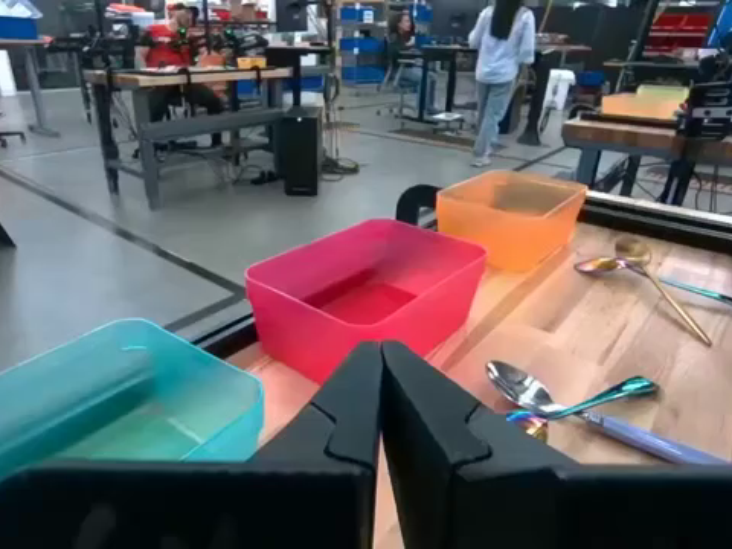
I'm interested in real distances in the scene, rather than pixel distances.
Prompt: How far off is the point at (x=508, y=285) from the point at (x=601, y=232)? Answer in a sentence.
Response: The straight-line distance between the point at (x=601, y=232) and the point at (x=508, y=285) is 0.25 m.

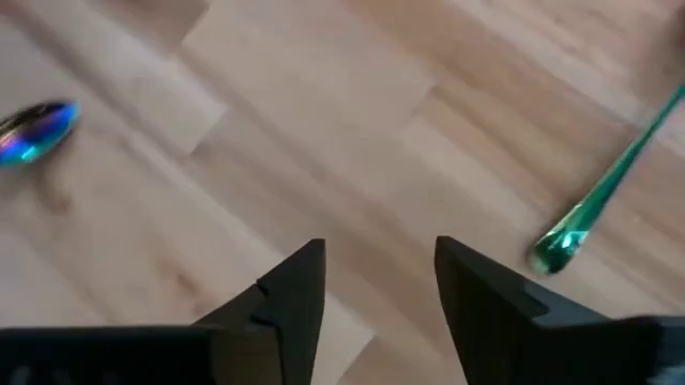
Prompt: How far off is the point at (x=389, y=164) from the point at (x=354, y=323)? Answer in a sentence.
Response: The straight-line distance between the point at (x=354, y=323) and the point at (x=389, y=164) is 0.09 m.

